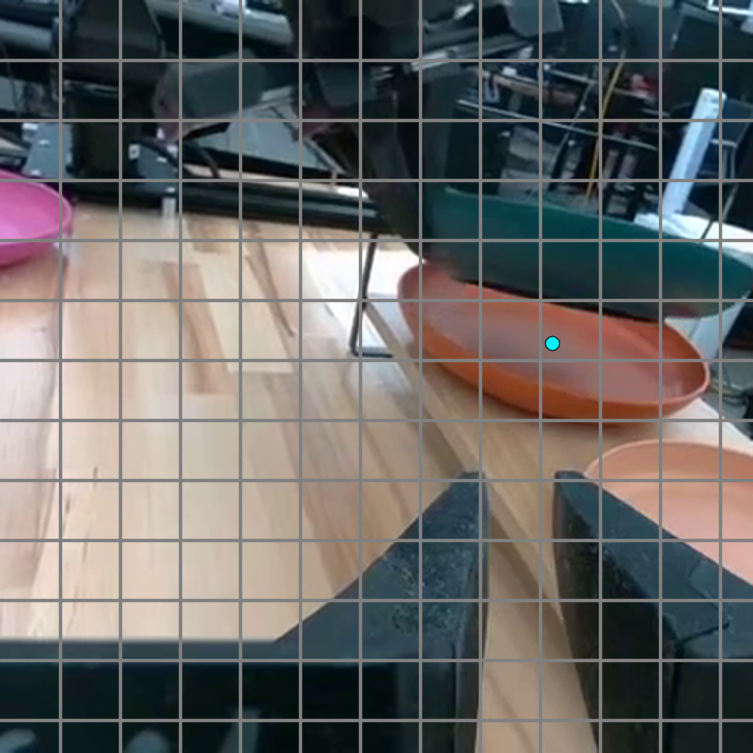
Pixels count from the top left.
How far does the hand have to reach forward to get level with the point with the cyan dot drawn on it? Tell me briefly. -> I'd say 0.328m.
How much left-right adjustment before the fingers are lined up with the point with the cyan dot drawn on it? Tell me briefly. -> Something like 0.049m to the right.
